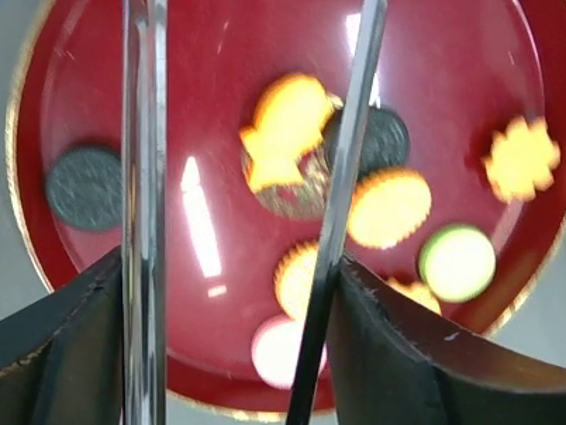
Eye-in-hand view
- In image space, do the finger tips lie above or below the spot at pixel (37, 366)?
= above
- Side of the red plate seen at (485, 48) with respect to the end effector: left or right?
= right
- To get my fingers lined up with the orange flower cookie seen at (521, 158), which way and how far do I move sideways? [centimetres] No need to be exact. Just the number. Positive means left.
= -16
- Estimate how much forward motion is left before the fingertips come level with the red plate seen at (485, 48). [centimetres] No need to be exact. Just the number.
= 17
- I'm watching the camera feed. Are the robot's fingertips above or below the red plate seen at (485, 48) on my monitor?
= below
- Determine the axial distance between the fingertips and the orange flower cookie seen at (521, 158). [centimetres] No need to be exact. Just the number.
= 13
